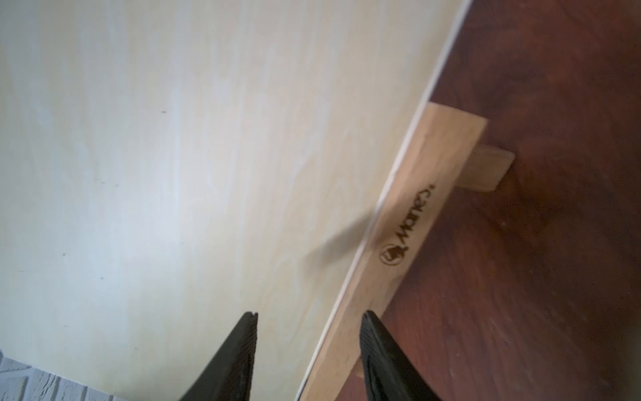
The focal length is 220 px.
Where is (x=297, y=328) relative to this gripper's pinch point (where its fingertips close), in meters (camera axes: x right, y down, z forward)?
(-0.009, 0.031, 0.055)

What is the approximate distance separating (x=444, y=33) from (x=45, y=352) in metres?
0.378

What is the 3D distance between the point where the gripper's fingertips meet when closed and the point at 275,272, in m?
0.046

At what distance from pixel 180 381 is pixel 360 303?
0.198 m

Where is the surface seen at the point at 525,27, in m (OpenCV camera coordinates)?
(0.096, -0.071, 0.100)

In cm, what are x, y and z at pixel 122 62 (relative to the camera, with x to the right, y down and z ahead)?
(-8.4, -5.6, 10.0)

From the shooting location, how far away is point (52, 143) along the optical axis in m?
0.122

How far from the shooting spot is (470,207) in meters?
0.115

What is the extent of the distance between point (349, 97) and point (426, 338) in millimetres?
132

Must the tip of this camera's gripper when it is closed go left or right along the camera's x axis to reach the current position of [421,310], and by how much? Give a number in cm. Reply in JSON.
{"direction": "right", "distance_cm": 6.7}

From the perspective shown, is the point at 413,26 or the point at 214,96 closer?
the point at 413,26

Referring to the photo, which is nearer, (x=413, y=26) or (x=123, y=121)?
(x=413, y=26)

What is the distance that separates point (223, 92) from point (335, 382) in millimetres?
159

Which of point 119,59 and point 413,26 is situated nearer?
point 413,26

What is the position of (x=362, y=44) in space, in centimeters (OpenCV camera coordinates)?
(2.0, -5.4, 8.4)

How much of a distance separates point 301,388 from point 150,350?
5.08 inches

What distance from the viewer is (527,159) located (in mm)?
95

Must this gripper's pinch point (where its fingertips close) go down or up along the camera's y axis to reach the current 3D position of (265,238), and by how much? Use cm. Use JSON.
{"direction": "up", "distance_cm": 2.9}

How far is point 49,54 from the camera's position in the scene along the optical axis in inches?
4.06

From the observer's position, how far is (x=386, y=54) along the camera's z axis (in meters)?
0.085

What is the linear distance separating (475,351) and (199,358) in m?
0.191

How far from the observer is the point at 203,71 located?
0.318 ft

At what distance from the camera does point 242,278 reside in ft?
0.460

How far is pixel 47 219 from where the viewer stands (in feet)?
0.473

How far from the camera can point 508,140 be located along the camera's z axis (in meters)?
0.102
